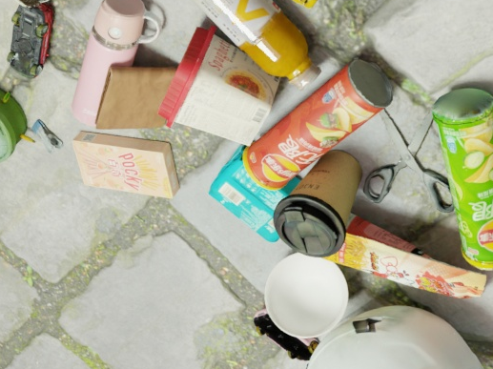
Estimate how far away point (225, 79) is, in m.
1.038
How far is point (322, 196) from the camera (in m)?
1.046
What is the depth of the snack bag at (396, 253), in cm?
112.9
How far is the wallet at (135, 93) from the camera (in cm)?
118.0
